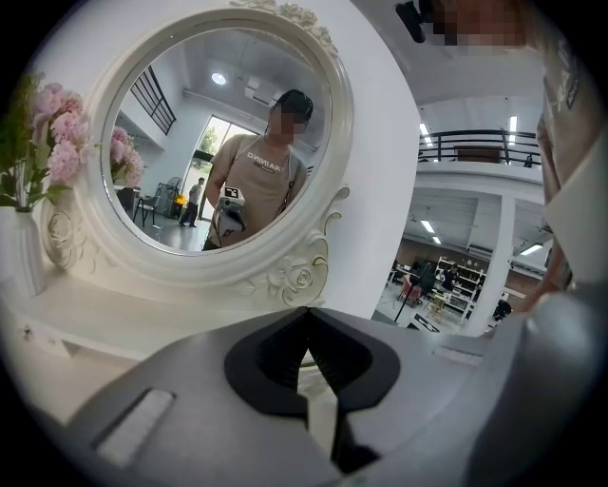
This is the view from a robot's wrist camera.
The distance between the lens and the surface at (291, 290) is 298mm.
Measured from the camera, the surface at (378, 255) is 560mm away.
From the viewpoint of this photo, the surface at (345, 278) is 447mm away.
